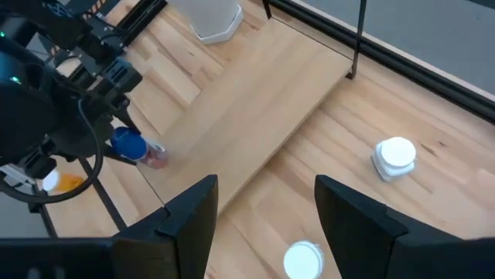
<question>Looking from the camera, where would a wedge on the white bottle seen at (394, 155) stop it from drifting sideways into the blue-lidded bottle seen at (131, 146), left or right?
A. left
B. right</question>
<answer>A</answer>
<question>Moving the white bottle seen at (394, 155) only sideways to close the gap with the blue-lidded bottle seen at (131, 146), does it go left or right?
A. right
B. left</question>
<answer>B</answer>
